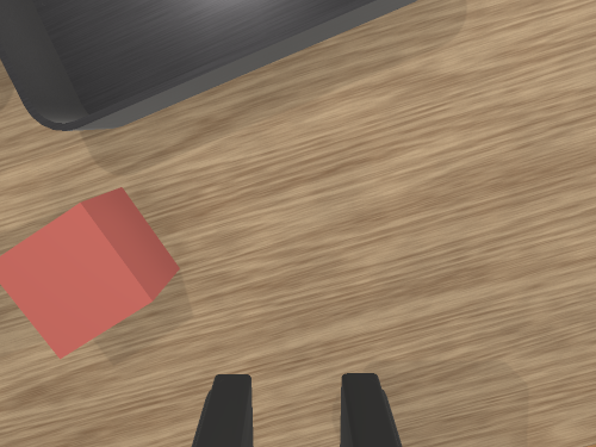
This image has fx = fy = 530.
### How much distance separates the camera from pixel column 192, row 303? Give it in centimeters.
about 28.4 centimeters

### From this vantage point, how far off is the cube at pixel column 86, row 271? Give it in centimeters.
about 22.7 centimeters

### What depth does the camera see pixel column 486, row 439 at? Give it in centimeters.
about 29.8 centimeters

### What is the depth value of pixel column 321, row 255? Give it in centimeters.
about 27.8 centimeters

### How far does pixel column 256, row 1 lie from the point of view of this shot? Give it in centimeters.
about 25.1 centimeters

